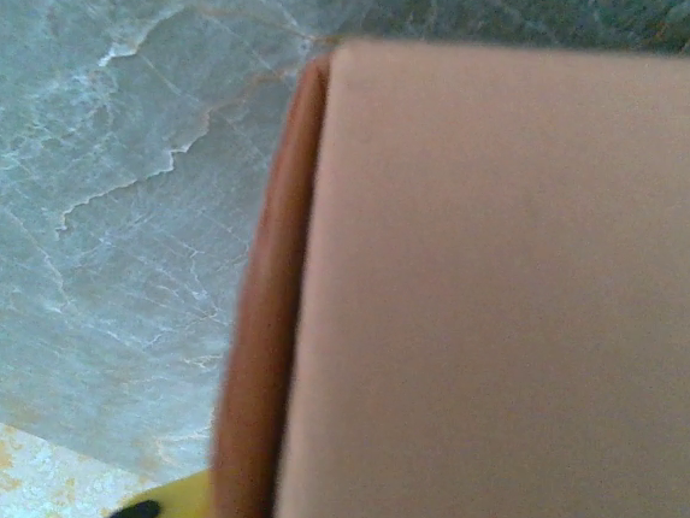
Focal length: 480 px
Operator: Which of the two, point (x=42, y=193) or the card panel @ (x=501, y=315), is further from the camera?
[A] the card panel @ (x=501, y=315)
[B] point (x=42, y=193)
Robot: B
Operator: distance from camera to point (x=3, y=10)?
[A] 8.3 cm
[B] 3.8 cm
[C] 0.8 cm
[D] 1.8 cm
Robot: A
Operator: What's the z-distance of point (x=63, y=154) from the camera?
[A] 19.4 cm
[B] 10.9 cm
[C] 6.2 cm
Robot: B
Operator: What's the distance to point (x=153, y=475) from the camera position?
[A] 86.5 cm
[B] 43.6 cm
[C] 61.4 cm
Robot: B
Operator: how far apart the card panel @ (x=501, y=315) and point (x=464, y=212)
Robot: 1.3 cm.
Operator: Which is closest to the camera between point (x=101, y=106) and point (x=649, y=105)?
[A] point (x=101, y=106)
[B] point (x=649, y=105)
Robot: B
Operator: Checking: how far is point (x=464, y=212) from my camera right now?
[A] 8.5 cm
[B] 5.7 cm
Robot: B
